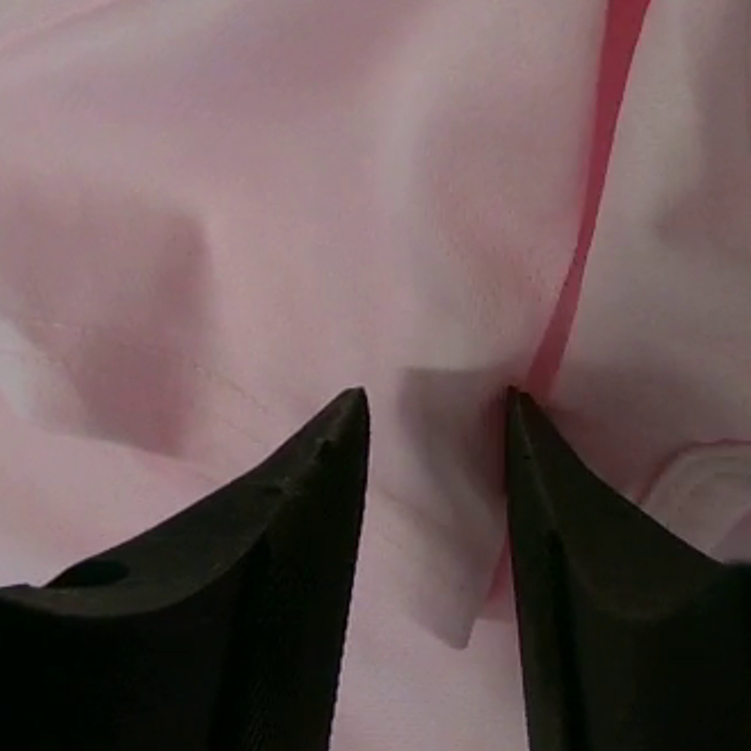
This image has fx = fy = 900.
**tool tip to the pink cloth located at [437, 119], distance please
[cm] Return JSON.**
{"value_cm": 4.7}

